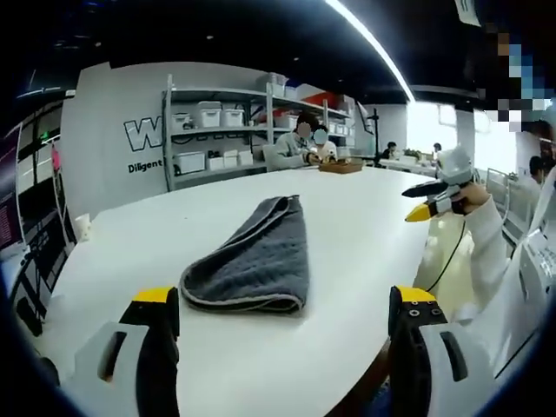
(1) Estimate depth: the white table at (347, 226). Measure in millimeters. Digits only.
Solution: 474
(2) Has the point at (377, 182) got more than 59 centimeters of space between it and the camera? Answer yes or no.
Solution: yes
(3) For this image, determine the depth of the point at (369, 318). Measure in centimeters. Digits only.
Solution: 19.4
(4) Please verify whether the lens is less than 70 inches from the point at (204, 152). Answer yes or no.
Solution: no
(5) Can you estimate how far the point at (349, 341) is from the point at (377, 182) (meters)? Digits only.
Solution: 1.045
